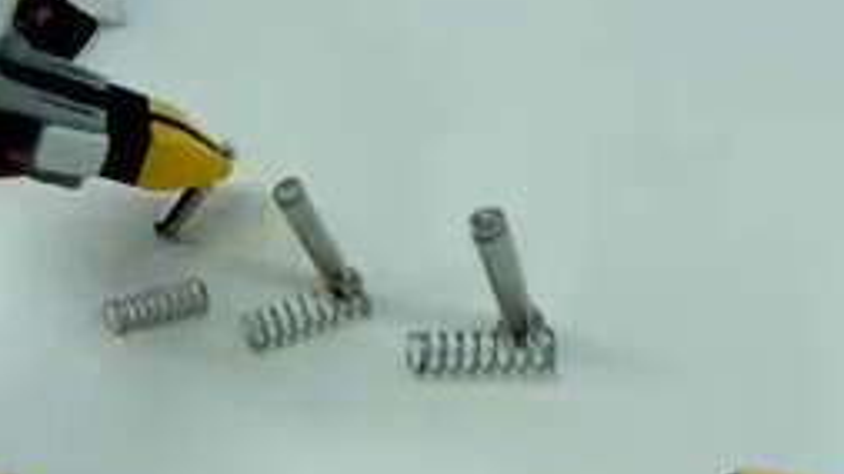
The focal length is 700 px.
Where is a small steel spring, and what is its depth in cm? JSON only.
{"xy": [311, 315], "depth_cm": 27.8}
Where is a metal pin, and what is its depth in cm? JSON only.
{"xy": [488, 225], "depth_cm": 21.0}
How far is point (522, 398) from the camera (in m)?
0.22
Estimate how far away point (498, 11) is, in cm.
41.1
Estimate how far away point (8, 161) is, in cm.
27.4
